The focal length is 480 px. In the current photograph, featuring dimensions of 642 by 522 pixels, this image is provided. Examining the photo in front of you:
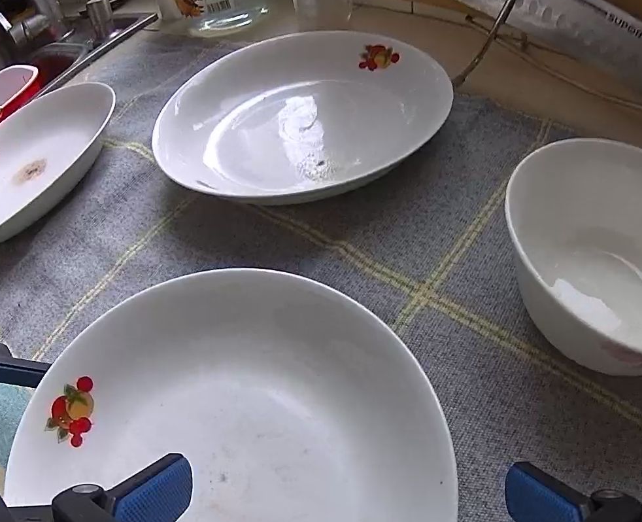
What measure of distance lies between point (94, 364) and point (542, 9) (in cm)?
32.0

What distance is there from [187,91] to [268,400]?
229 mm

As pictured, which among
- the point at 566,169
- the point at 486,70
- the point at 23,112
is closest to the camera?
the point at 566,169

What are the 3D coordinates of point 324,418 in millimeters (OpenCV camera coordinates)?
(1, 62, 185)

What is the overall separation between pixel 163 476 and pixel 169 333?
10.7 cm

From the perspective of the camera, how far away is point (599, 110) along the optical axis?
29.5 centimetres

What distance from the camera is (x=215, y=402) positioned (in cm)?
19.9

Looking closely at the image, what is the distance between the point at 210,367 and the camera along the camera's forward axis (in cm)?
20.8

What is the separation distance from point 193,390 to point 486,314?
136 millimetres

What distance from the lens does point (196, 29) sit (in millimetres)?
459

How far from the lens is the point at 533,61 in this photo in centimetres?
29.2

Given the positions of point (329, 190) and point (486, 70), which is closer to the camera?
point (329, 190)

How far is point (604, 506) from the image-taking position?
2.82 inches

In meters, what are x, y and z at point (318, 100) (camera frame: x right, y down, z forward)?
(-0.003, -0.113, 0.329)

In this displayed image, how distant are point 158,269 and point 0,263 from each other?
0.14 meters

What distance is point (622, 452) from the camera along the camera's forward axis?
0.16 meters

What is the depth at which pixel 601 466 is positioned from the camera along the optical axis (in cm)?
15.8

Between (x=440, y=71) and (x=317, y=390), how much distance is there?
21.2 cm

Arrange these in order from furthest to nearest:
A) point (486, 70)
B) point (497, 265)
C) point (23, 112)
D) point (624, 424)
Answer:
1. point (23, 112)
2. point (486, 70)
3. point (497, 265)
4. point (624, 424)

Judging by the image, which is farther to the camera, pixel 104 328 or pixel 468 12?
pixel 468 12

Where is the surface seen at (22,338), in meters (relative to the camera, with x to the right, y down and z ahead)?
(-0.179, 0.038, 0.249)

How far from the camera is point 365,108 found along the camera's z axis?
1.026ft

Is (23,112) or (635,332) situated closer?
(635,332)
